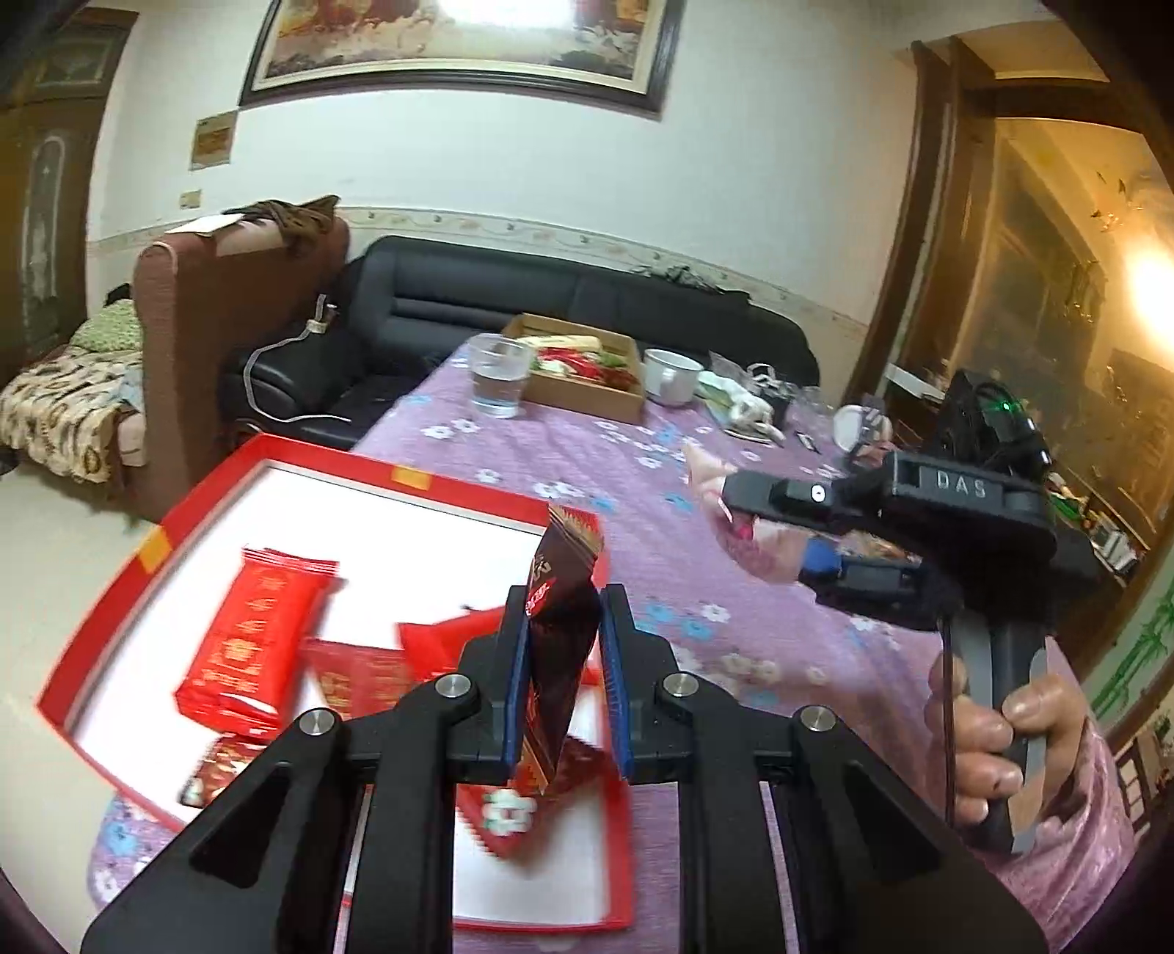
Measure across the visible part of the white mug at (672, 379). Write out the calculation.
True size ≈ 7.9 cm
Opposite edges: (644, 370), (695, 387)
Size in the image = sqrt((695 - 644)^2 + (387 - 370)^2) = 54 px
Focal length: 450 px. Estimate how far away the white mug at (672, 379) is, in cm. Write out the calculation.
Depth = focal length * true size / size in the image = 450 * 7.9 / 54 = 65.8 cm
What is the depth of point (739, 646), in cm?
27.2
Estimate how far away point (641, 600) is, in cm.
29.4
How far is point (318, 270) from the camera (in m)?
1.294
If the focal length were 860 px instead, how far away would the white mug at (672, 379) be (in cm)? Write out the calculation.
Depth = focal length * true size / size in the image = 860 * 7.9 / 54 = 125.8 cm
